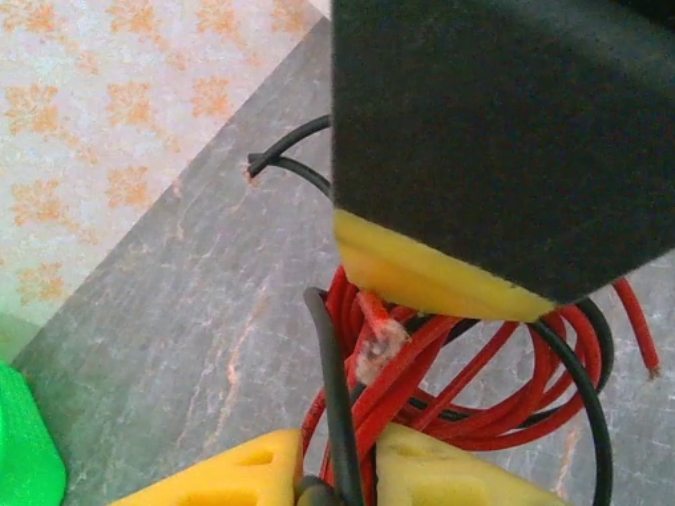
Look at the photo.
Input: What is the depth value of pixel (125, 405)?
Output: Roughly 46.6 cm.
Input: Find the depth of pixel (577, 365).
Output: Close to 11.7 cm.
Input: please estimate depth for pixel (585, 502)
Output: 27.1 cm, roughly.
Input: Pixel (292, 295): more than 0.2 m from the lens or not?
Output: Yes
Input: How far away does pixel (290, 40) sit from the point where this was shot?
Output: Close to 65.7 cm.
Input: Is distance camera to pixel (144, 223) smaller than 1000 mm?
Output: Yes
